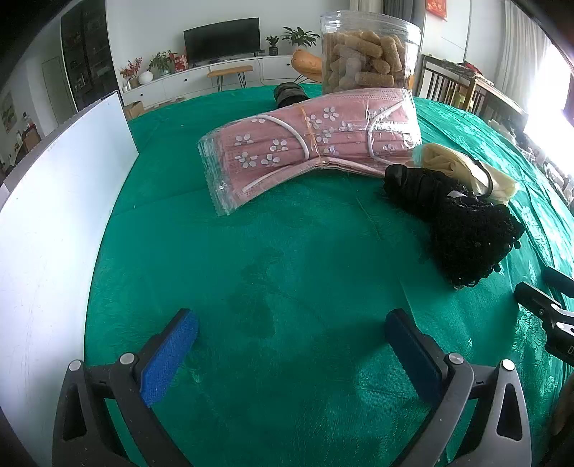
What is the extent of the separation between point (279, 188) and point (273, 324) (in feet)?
0.35

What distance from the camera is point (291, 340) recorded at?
107mm

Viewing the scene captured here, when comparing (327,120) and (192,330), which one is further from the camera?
(327,120)

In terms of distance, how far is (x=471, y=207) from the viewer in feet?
0.35

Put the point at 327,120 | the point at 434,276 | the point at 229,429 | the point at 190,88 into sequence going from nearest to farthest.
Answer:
the point at 229,429 < the point at 434,276 < the point at 327,120 < the point at 190,88

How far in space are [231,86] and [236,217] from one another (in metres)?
2.69

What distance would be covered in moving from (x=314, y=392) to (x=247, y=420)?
3.6 centimetres

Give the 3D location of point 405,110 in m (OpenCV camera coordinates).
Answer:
(0.110, -0.131, 0.162)

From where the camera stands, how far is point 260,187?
0.16 meters

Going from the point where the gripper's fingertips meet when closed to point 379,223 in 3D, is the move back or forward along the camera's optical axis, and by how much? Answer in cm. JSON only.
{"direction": "forward", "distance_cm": 2.2}

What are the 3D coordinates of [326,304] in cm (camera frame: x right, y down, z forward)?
(2.0, 3.2, 11.8)

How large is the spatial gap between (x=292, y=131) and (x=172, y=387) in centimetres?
18.5

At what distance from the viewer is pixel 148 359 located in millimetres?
63

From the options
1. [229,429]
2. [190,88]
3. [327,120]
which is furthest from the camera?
[190,88]

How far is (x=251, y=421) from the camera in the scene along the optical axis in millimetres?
82

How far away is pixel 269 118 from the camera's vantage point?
146 millimetres

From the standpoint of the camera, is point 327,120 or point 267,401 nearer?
point 267,401

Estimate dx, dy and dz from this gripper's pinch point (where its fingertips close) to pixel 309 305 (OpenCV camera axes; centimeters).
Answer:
(1.0, -0.3, -1.2)

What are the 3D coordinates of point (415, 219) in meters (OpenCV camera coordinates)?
(0.100, -0.022, 0.156)

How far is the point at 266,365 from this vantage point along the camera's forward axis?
99 mm

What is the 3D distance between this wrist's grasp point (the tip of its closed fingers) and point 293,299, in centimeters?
1.2

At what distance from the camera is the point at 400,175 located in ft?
0.50

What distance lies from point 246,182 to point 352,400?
0.16 meters

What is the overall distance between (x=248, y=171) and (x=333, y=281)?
0.10 m

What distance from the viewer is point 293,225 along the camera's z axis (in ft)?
0.50

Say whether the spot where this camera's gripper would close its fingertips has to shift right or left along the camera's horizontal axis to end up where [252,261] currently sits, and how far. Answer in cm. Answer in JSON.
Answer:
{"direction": "left", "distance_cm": 2.3}

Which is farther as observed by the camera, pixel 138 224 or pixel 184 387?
pixel 138 224
